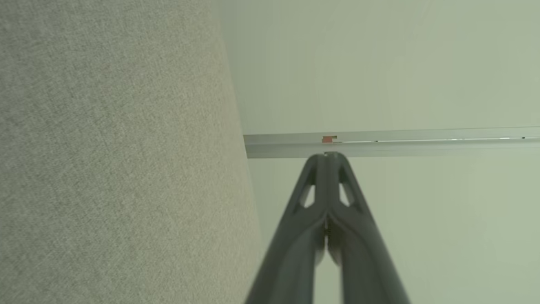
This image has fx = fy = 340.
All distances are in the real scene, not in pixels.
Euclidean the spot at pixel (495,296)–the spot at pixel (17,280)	126.3 cm
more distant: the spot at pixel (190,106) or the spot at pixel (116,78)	the spot at pixel (190,106)
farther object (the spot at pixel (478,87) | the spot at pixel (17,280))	the spot at pixel (478,87)
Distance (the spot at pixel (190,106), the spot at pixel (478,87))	66.5 cm
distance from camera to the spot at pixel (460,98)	72.0 cm
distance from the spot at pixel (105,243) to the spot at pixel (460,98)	75.6 cm
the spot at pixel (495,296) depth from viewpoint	100.6 cm
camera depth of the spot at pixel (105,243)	22.2 cm
